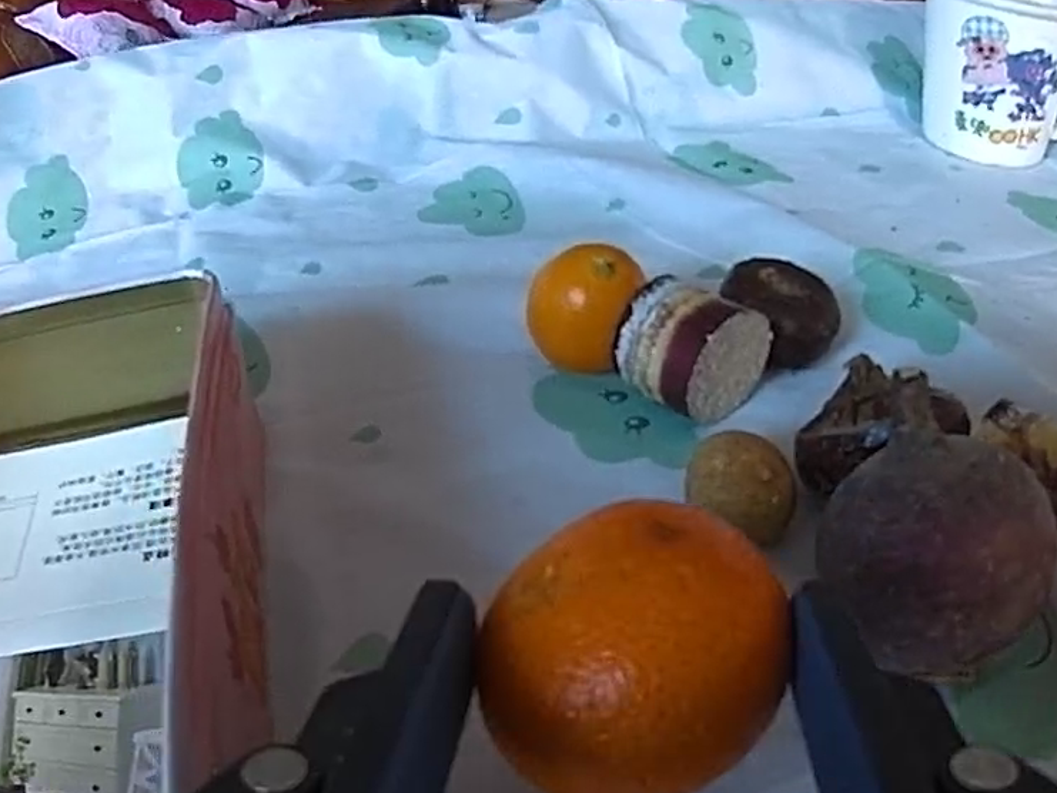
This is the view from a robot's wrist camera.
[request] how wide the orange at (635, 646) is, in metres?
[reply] 0.043m.
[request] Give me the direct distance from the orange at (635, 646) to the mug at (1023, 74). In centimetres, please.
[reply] 41.9cm.
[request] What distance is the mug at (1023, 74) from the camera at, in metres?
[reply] 0.410m.
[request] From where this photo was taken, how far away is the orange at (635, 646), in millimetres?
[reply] 103mm.
